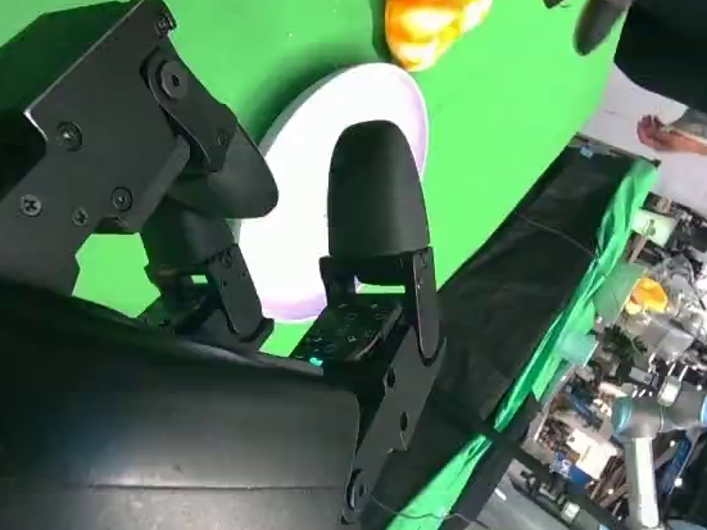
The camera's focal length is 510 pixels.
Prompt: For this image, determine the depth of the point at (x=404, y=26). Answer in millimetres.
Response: 338

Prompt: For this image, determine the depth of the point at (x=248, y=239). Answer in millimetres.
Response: 340

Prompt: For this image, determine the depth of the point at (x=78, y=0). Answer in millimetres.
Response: 206

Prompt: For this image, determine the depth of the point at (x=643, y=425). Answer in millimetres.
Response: 1082

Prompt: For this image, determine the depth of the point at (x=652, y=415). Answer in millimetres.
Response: 1081

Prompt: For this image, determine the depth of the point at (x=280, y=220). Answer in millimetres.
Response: 361

